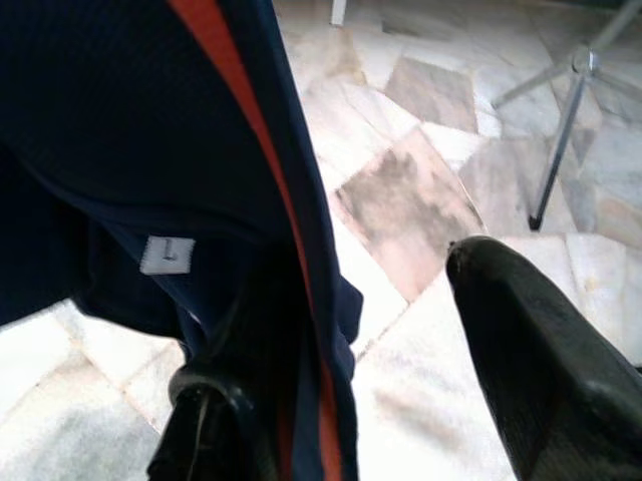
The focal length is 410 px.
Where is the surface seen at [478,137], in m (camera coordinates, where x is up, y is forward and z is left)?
(0.281, 1.141, -0.450)

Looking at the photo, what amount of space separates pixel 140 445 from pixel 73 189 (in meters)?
0.757

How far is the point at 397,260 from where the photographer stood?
922 millimetres

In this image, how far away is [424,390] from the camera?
791 millimetres

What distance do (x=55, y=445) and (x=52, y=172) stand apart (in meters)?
0.812

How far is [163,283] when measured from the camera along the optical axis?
0.122 meters

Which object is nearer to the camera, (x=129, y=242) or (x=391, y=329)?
(x=129, y=242)

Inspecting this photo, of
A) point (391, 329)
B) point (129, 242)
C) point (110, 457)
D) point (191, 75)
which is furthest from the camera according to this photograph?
point (391, 329)

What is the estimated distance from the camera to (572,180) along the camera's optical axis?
108.9cm

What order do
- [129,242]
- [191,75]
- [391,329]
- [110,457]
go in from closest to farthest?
1. [191,75]
2. [129,242]
3. [110,457]
4. [391,329]

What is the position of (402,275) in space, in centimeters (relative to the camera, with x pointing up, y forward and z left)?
(-8.6, 90.5, -18.5)

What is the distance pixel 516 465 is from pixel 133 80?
92 millimetres

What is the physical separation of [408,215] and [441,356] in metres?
0.337

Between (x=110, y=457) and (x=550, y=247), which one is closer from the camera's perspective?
(x=110, y=457)

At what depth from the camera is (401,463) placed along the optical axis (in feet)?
2.376

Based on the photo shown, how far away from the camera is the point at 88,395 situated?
0.736 meters

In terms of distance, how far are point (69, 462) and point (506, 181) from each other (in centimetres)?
112.5

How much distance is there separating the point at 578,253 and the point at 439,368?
47.3cm

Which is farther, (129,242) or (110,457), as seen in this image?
(110,457)

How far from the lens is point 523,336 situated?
0.065 metres

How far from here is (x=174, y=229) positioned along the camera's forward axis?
104 millimetres

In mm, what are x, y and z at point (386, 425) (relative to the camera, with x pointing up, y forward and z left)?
(-353, 754, -125)

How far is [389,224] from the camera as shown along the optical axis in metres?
0.967
